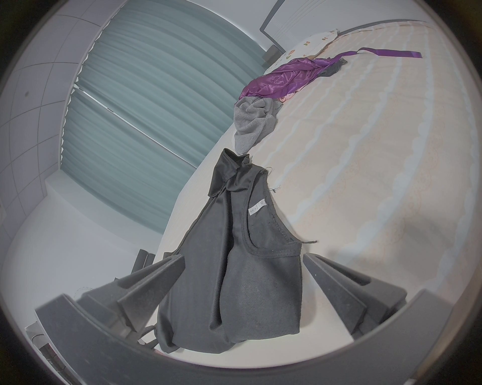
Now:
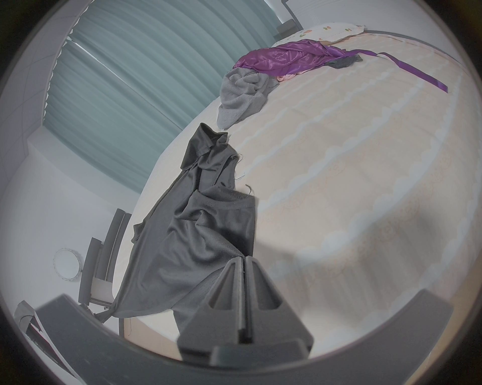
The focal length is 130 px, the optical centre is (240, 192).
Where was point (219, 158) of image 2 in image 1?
[247, 177]
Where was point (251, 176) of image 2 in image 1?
[287, 183]
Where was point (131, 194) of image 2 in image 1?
[152, 234]
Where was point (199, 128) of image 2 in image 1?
[223, 154]
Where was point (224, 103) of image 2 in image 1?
[239, 130]
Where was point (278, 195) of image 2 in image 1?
[320, 189]
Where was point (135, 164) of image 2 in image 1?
[154, 205]
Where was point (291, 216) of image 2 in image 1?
[340, 202]
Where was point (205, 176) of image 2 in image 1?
[236, 197]
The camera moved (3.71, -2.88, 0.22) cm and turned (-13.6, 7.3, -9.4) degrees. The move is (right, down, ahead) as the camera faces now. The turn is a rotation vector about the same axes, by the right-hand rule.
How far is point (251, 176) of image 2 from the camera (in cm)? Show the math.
In image 1: (287, 183)
Lens distortion: small
With the camera's turn undone = (287, 183) rotated by (13.6, -7.3, 9.4) degrees = (274, 159)
Disparity in x = 274 - 251 = 23 px
Pixels from centre = 274 - 240 = 34 px
Depth = (focal length × move right - pixels from centre × move ahead) / disparity = (130 × 3.71 - 34 × 0.22) / 23 = (482.3 - 7.48) / 23 = 474.82 / 23 = 20.6 cm
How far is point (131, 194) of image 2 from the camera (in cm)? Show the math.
In image 1: (152, 234)
Lens distortion: too large to triangulate
Estimated depth ≈ 201.9 cm
